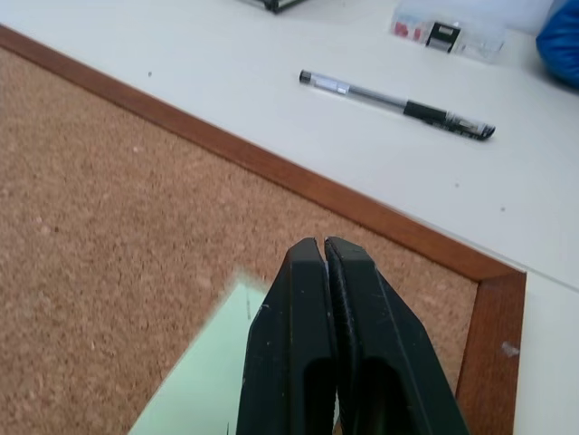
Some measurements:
Find the distance between pixel x=476, y=38 and the camera. A rough figure will do. Tell me briefly. It's about 13 inches away.
Pixel x=170, y=303 is less than 8.2 inches from camera, true? Write 1 for yes and 0 for no. 1
Looking at this photo, what's the depth of pixel x=14, y=98? A rough figure will do. Tell me briefly. It's roughly 8 inches from the lens.
Of pixel x=306, y=282 and pixel x=415, y=300, which sits deeper in the scene? Tell me briefly. Pixel x=415, y=300 is more distant.
From the camera's point of view, which is nearer: pixel x=157, y=391 or pixel x=82, y=192? Tell me briefly. Pixel x=157, y=391 sits closer.
From pixel x=476, y=38, how far is pixel x=170, y=303? A rough figure will do. Tell me briefly. About 14 inches, straight-line.
how far between pixel x=306, y=282 and pixel x=82, y=192
A rough figure will do. Tell me briefly. Somewhere around 5 inches.
